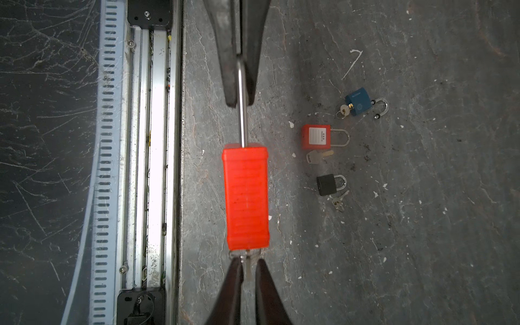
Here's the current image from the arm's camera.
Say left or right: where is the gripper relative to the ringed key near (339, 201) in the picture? left
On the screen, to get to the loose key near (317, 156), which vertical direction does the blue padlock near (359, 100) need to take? down
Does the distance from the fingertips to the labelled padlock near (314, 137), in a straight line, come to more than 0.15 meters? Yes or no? yes
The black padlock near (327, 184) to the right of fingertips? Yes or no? yes
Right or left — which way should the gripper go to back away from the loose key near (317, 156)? left
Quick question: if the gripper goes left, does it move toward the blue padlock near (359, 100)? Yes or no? no
